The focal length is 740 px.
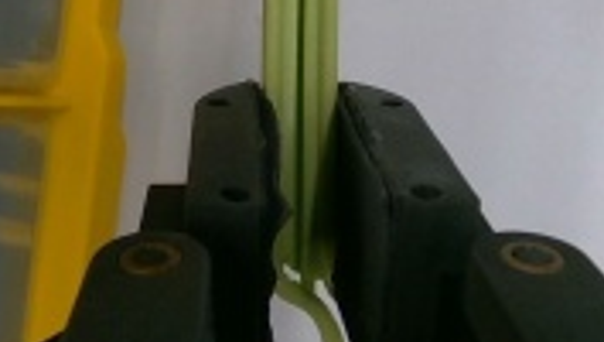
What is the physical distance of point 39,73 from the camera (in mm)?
195

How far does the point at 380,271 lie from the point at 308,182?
1.9 cm

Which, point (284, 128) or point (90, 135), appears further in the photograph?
point (90, 135)

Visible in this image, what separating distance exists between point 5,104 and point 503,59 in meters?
0.13

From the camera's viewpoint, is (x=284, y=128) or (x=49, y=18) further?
(x=49, y=18)

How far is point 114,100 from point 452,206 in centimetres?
15.5

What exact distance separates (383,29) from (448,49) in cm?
1.9

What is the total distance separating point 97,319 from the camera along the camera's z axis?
0.07m

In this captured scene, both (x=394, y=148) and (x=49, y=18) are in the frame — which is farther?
(x=49, y=18)

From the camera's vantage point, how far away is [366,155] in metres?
0.09

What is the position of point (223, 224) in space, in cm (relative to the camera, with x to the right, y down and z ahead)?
(-0.8, 0.6, 7.8)

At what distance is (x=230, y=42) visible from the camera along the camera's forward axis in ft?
0.73

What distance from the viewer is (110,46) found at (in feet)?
0.68

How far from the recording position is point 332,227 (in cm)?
9.7

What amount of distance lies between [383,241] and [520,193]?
0.14 meters

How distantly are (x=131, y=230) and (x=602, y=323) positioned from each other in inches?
7.29

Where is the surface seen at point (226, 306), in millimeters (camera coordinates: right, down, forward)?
(-8, 14, 79)

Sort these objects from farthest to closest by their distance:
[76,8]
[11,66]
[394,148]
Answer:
[76,8]
[11,66]
[394,148]

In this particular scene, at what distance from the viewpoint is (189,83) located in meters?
0.23

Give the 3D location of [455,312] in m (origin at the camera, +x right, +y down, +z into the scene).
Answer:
(0.016, 0.015, 0.081)

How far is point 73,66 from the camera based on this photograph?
0.20 m

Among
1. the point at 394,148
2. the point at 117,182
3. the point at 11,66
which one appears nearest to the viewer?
the point at 394,148

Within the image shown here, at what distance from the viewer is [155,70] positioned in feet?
0.75
